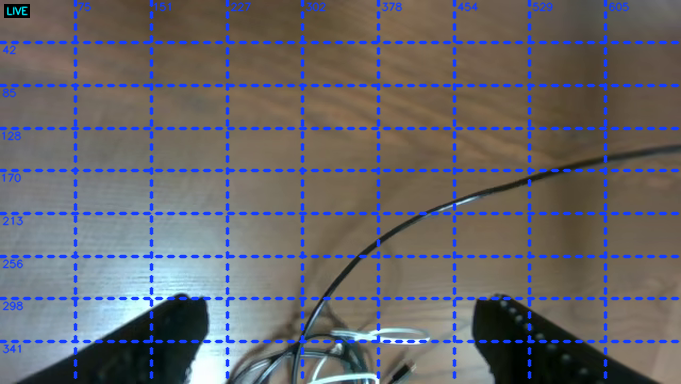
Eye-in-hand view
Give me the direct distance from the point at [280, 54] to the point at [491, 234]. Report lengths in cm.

28.6 centimetres

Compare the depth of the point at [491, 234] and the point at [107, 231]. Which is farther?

The point at [491, 234]

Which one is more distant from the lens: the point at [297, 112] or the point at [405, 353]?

The point at [405, 353]

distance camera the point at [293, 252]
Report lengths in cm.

26.5 centimetres

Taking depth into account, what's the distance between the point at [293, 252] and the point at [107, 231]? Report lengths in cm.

12.1 centimetres

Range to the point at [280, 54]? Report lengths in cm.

23.2 centimetres

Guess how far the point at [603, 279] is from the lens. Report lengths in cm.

53.4 centimetres

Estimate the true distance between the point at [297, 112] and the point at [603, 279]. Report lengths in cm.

56.0 centimetres

